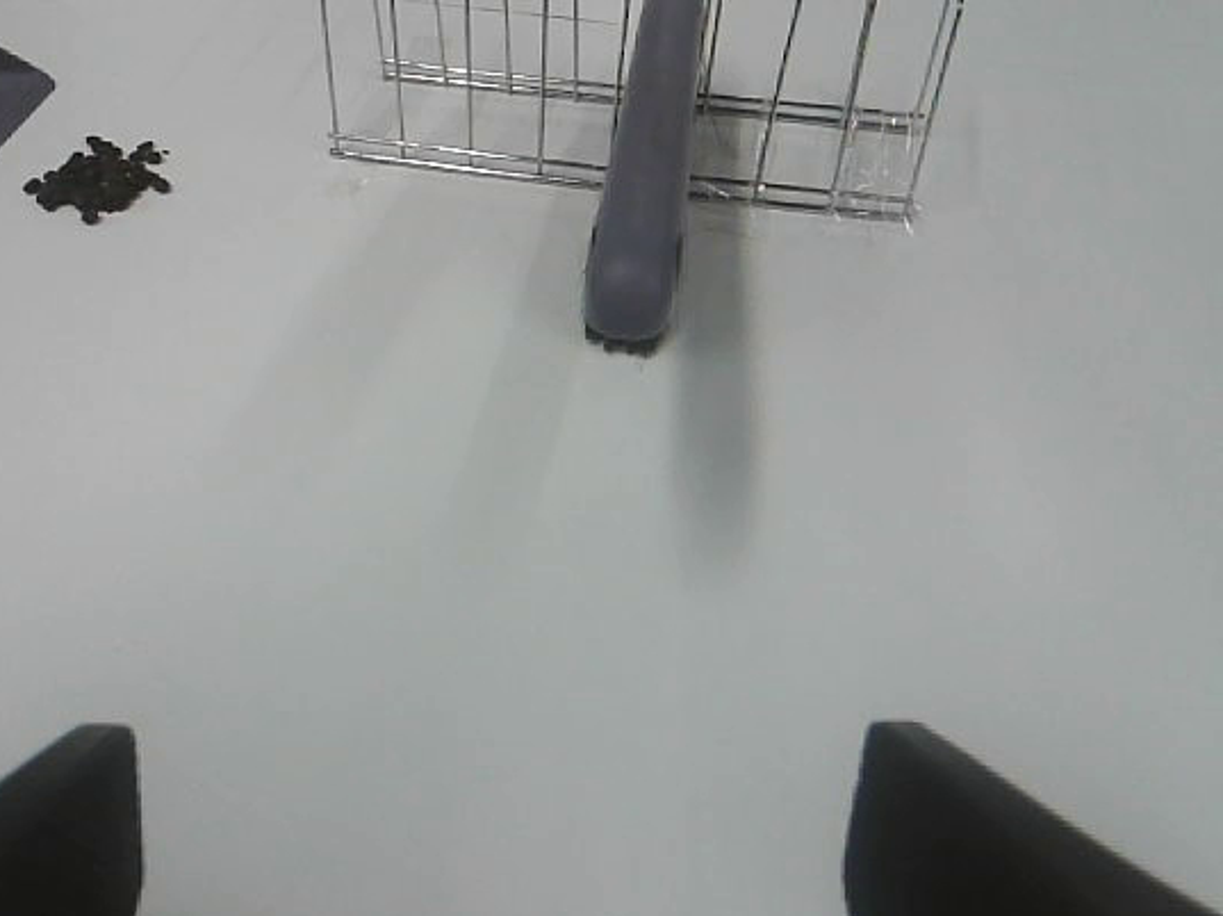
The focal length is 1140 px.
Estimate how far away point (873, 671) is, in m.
0.39
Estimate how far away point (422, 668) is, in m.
0.40
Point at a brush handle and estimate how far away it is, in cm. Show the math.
Position in the image: (643, 208)
Opposite edges: (610, 168), (691, 180)
Span in the image = √((691 − 610)² + (180 − 168)²) = 82 px
Real span ≈ 3.4 cm
Depth = focal length × real span ÷ span in the image = 1140 × 3.4 ÷ 82 = 47.3 cm
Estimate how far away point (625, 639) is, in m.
0.40
